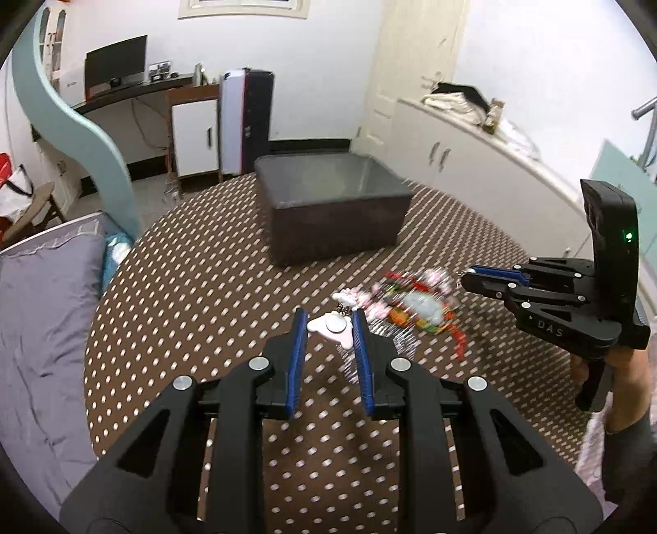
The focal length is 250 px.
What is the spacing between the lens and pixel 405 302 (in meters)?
0.21

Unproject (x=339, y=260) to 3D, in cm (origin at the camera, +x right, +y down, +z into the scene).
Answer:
(0.9, 0.5, 25.0)

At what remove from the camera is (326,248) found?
236 millimetres

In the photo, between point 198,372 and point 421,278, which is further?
point 421,278

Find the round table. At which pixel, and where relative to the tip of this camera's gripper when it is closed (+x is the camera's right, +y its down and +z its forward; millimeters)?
[197,288], offset (-114, -6, 66)

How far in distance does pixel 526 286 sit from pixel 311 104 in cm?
232.3

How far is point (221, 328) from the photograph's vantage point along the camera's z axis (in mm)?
176

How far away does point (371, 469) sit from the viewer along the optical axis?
11.6 centimetres

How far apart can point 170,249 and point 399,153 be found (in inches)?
52.15

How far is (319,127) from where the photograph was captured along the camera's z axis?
2.21m

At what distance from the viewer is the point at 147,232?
230mm

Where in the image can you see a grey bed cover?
[45, 329]

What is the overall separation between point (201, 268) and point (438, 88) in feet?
5.16

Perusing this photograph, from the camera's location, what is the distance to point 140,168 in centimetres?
157.2

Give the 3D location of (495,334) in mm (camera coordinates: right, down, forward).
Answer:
(164, 80, 207)

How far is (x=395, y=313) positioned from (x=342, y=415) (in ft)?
0.31

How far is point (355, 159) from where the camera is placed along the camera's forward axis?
0.923ft

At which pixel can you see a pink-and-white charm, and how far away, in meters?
(331, 327), 0.124 meters

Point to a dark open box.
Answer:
[329, 206]

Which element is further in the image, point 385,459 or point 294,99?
point 294,99

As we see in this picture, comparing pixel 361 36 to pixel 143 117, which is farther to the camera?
pixel 361 36
